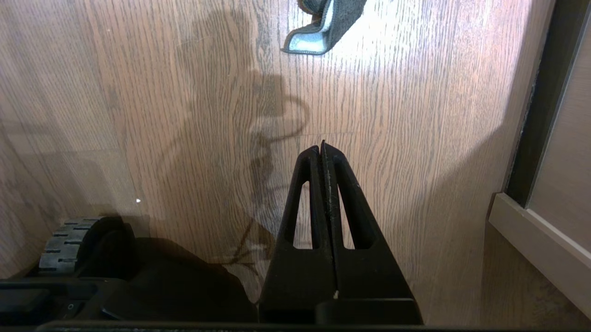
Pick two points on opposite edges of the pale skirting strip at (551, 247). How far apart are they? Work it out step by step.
True size ~ 6.2 cm
Endpoints: (534, 266), (565, 234)
Size in the image = sqrt((565 - 534)**2 + (266 - 234)**2) = 45 px
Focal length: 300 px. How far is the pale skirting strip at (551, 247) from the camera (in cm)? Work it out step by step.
Depth = focal length * true size / size in the image = 300 * 6.2 / 45 = 41.3 cm
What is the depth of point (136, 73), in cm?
42.2
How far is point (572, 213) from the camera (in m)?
0.370
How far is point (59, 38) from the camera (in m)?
0.404
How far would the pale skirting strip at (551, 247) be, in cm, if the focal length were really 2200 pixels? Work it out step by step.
Depth = focal length * true size / size in the image = 2200 * 6.2 / 45 = 303.1 cm
